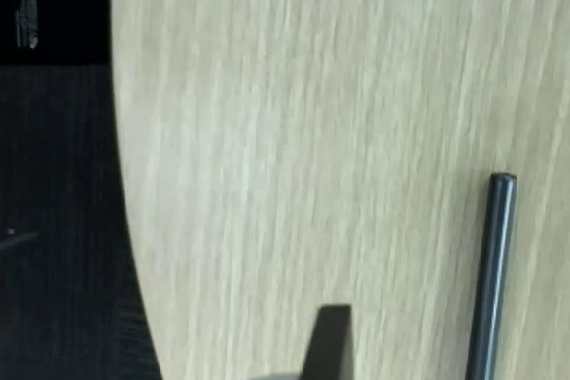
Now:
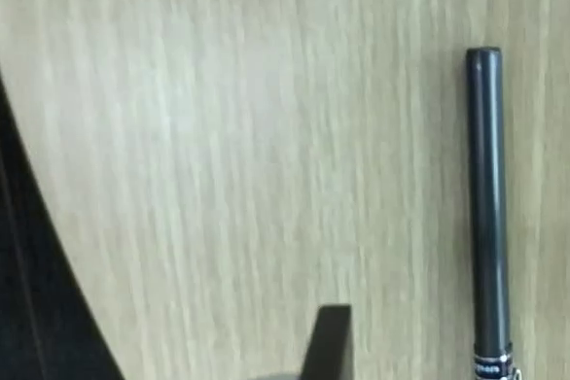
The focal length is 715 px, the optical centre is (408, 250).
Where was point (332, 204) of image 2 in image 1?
[365, 272]
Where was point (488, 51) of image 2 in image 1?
[507, 176]
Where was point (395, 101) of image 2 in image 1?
[429, 201]
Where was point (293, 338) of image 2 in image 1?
hidden
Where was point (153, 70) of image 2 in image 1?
[243, 148]
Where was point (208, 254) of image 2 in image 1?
[258, 296]
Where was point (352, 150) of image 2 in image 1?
[389, 232]
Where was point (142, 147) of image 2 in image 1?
[222, 205]
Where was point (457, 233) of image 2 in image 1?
[461, 309]
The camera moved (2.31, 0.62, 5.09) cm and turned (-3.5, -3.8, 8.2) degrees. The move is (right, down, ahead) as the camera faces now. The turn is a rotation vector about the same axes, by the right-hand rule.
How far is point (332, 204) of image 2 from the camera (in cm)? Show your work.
In image 1: (365, 272)
Lens distortion: small
With the camera's turn undone = (365, 272) rotated by (3.5, 3.8, -8.2) degrees = (413, 231)
Parallax in x = 413 - 332 = 81 px
Pixels from centre = 413 - 408 = 5 px
Depth = (focal length * move right - pixels from centre * move ahead) / parallax = (715 * 2.31 - 5 * 5.09) / 81 = (1651.65 - 25.45) / 81 = 1626.2 / 81 = 20.1 cm
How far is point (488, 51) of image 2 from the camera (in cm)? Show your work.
In image 1: (507, 176)
Lens distortion: small
With the camera's turn undone = (507, 176) rotated by (3.5, 3.8, -8.2) degrees = (542, 113)
Parallax in y = 113 - 51 = 62 px
Pixels from centre = 113 - 250 = -137 px
Depth = (focal length * move down - pixels from centre * move ahead) / parallax = (715 * 0.62 - (-137) * 5.09) / 62 = (443.3 - (-697.33)) / 62 = 1140.63 / 62 = 18.4 cm
